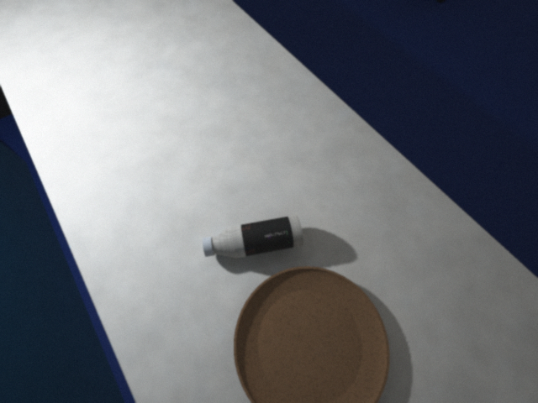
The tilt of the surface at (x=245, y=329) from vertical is 67 deg.
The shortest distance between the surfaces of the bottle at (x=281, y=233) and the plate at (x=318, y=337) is 1.2 in.
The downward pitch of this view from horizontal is 63 deg.
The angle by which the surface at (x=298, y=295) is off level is 1 deg.
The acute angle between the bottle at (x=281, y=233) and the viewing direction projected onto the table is 81 deg.
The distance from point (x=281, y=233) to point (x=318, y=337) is 6.2 in.
